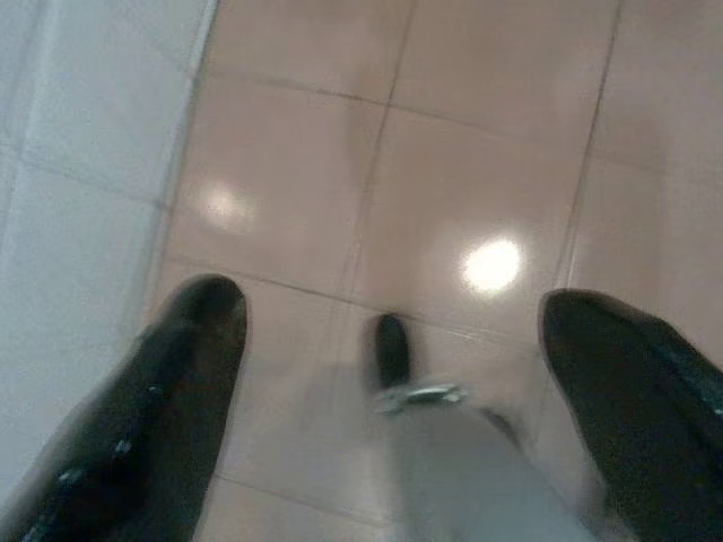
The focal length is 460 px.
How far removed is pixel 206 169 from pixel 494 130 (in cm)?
41.0

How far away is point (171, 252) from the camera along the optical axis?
2.106ft

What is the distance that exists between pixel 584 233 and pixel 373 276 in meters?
0.301

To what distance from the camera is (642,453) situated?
0.072 metres

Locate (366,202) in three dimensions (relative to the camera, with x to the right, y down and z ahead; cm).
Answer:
(0.1, -9.7, 65.5)

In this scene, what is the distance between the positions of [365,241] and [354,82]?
22.6 centimetres

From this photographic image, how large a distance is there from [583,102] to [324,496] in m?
0.668

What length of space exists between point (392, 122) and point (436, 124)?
2.45 inches

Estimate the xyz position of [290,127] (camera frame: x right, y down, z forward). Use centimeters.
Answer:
(-10.7, -20.5, 65.5)

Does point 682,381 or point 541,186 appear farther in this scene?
point 541,186

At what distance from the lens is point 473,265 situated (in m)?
0.648

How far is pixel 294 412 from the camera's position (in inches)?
25.89

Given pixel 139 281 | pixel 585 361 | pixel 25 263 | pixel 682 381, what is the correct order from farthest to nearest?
pixel 139 281 → pixel 25 263 → pixel 585 361 → pixel 682 381

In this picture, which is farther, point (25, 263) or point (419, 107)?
point (419, 107)

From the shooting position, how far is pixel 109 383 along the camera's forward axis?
6.4cm

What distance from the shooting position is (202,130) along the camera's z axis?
65.1 centimetres

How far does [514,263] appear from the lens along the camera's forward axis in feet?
2.116

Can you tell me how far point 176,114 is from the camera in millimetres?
662

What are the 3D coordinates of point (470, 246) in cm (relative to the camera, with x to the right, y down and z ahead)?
(14.7, -3.4, 64.8)

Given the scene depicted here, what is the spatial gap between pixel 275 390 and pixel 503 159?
1.510 ft

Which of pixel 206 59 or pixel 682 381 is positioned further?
pixel 206 59

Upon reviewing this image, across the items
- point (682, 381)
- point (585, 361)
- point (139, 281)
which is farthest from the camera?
point (139, 281)

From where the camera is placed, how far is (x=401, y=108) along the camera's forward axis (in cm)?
65.2
